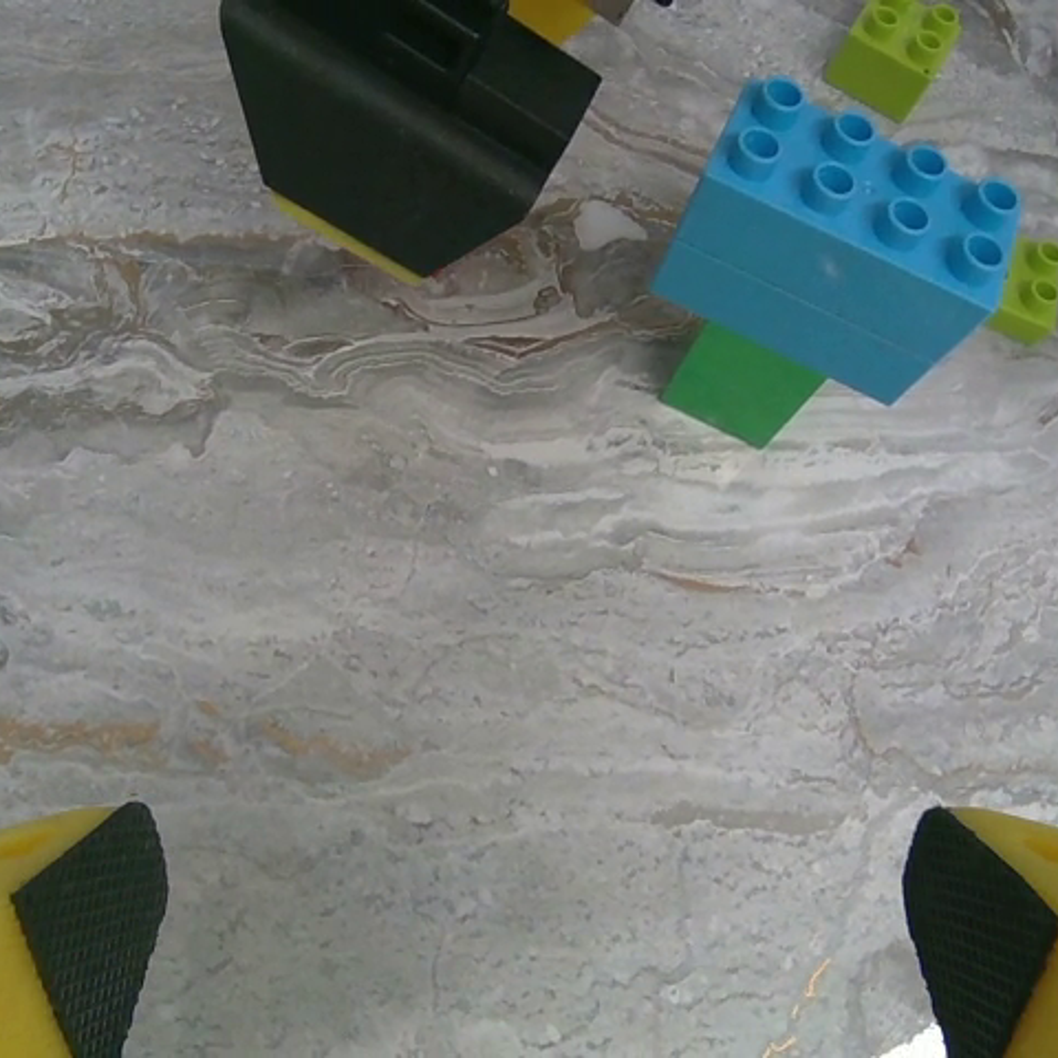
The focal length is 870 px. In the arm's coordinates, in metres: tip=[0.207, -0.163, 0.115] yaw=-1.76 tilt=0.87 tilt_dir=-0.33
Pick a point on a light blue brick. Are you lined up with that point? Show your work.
Light blue brick: pixel (829, 232)
Going straight down, the gripper lands at: (454, 882)
Gap right in the picture ≈ 0.062 m
Gap up in the picture ≈ 0.116 m
Picture right, in the arm's axes = (cos(yaw), sin(yaw)) = (cos(-1.76), sin(-1.76)) = (-0.188, -0.982)
Picture up, in the arm's axes = (-sin(yaw), cos(yaw)) = (0.982, -0.188)
Move = gap right · picture right + gap up · picture up = 0.062 · (-0.188, -0.982) + 0.116 · (0.982, -0.188) = (0.102, -0.083) m
Goal = tip + move = (0.207, -0.163) + (0.102, -0.083) = (0.309, -0.246) m
Distance to move = √(0.102² + (-0.083)²) = 0.132 m
Lined up (within 0.02 m)? 0.132 ≥ 0.02, so no
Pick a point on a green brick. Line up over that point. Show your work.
Green brick: pixel (741, 382)
Going straight down, the gripper lands at: (454, 882)
Gap right in the picture ≈ 0.066 m
Gap up in the picture ≈ 0.118 m
Picture right, in the arm's axes = (cos(yaw), sin(yaw)) = (cos(-1.76), sin(-1.76)) = (-0.188, -0.982)
Picture up, in the arm's axes = (-sin(yaw), cos(yaw)) = (0.982, -0.188)
Move = gap right · picture right + gap up · picture up = 0.066 · (-0.188, -0.982) + 0.118 · (0.982, -0.188) = (0.103, -0.087) m
Goal = tip + move = (0.207, -0.163) + (0.103, -0.087) = (0.310, -0.250) m
Distance to move = √(0.103² + (-0.087)²) = 0.135 m
Lined up already (within 0.02 m)? 0.135 ≥ 0.02, so no
